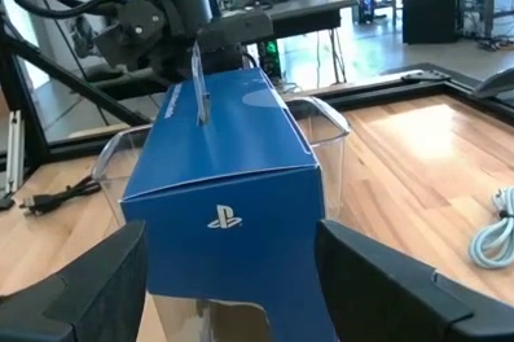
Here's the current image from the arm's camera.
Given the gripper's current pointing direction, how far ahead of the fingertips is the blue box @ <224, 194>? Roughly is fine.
Around 0.02 m to go.
